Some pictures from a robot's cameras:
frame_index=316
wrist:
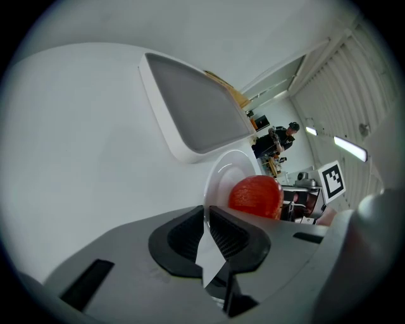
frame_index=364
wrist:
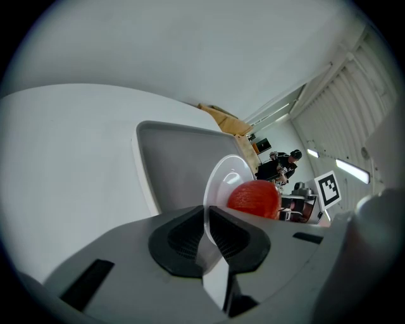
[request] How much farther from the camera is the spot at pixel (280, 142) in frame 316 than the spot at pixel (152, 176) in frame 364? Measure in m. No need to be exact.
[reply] 1.3 metres
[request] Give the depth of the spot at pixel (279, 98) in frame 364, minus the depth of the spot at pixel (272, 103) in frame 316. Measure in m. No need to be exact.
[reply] -2.6 metres
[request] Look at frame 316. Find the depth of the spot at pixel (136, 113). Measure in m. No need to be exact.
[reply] 0.1 metres
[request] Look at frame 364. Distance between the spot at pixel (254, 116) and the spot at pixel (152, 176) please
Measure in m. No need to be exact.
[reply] 1.5 metres
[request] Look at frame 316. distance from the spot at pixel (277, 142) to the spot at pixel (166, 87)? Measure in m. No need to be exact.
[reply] 1.9 metres
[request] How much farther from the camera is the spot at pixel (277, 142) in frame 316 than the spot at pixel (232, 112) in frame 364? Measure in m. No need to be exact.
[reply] 0.5 metres
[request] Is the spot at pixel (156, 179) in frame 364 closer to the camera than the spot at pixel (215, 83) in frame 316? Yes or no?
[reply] Yes
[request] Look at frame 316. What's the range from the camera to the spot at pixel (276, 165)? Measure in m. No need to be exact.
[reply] 4.1 metres
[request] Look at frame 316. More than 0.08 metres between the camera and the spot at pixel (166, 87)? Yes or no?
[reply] Yes
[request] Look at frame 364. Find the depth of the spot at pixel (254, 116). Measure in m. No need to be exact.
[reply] 1.2 metres
